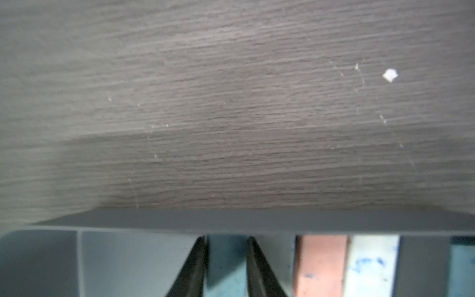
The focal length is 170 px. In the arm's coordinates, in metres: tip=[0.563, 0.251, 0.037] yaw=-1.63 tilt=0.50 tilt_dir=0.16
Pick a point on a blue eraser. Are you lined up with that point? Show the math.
Blue eraser: at (225, 265)
Going straight down, the gripper lands at: (231, 244)
Error right in the picture: about -0.002 m
Error up in the picture: about -0.004 m
Picture right, in the arm's axes = (cos(yaw), sin(yaw)) = (cos(-1.63), sin(-1.63)) = (-0.059, -0.998)
Picture up, in the arm's axes = (-sin(yaw), cos(yaw)) = (0.998, -0.059)
Move = error right * picture right + error up * picture up = -0.002 * (-0.059, -0.998) + (-0.004) * (0.998, -0.059) = (-0.004, 0.002) m
Target = tip + move = (0.563, 0.251) + (-0.004, 0.002) = (0.559, 0.253) m
Length of the move = sqrt((-0.004)^2 + 0.002^2) = 0.004 m
Lined up (within 0.02 m)? 0.004 < 0.02, so yes
